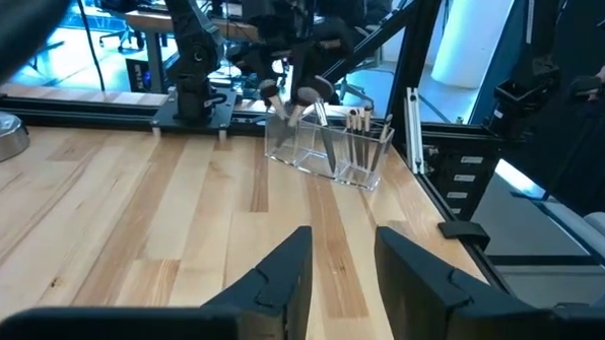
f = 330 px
* **distance from fingertips to the holder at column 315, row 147:** 39 centimetres
